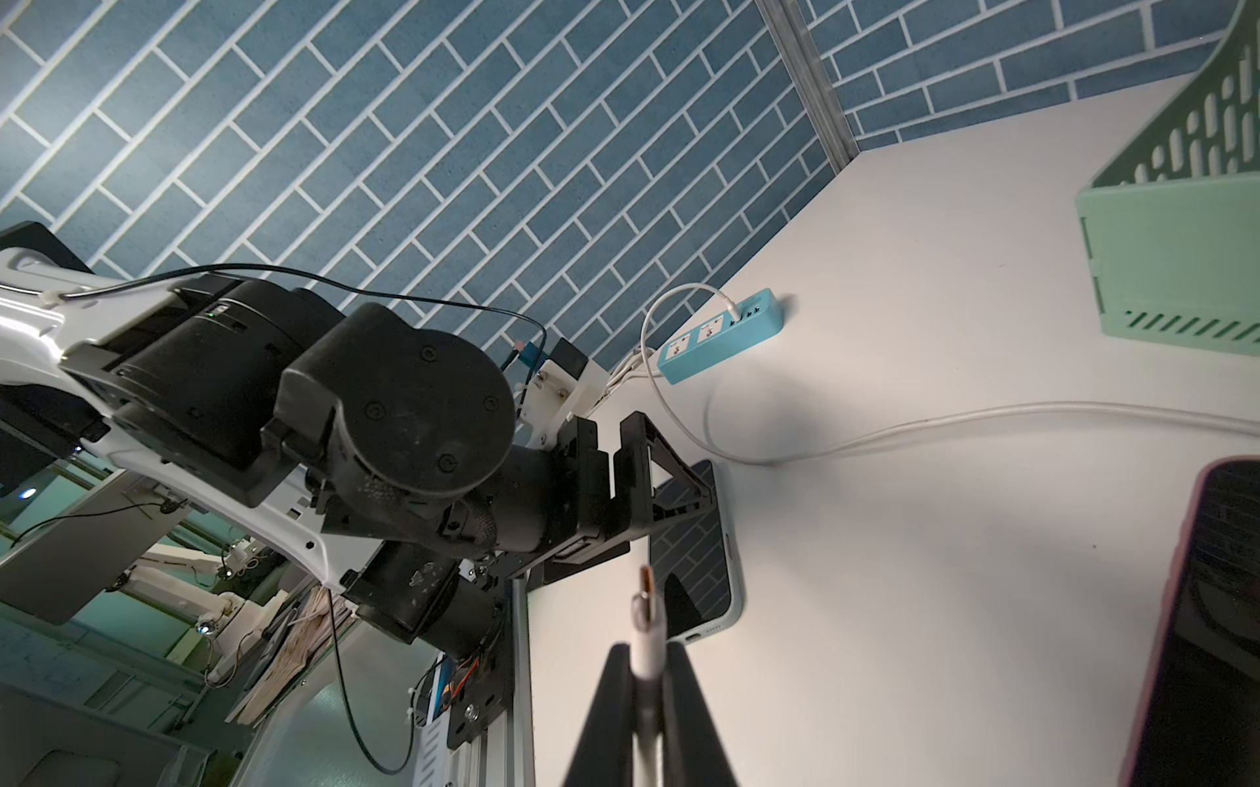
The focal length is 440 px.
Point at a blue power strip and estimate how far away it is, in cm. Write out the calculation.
Position in the image: (724, 337)
Edges: (659, 369), (780, 306)
Size in the image = sqrt((780 - 659)^2 + (369 - 306)^2) = 136 px
Real size: about 15.8 cm
Distance from the camera = focal length * real size / size in the image = 440 * 15.8 / 136 = 51.1 cm
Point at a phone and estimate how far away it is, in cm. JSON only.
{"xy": [693, 547], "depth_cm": 33.6}
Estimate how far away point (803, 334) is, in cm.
45.2
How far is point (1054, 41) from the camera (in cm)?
41.8
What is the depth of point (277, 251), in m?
0.544
